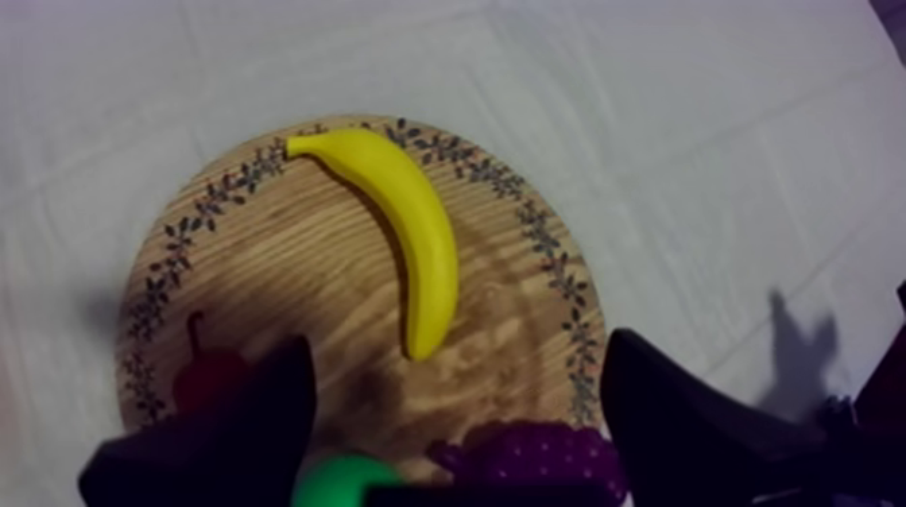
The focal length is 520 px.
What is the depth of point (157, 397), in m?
0.273
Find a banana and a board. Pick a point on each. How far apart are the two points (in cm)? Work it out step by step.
Banana: at (403, 229), depth ~ 30.4 cm
Board: at (290, 263), depth ~ 31.6 cm
Difference in the image plane ~ 7.5 cm
Depth difference = 31.6 - 30.4 = 1.2 cm
Straight-line distance = sqrt(difference in the image plane**2 + depth difference**2) = sqrt(7.5**2 + 1.2**2) = 7.6 cm
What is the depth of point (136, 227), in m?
0.294
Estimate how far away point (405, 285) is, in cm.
33.4
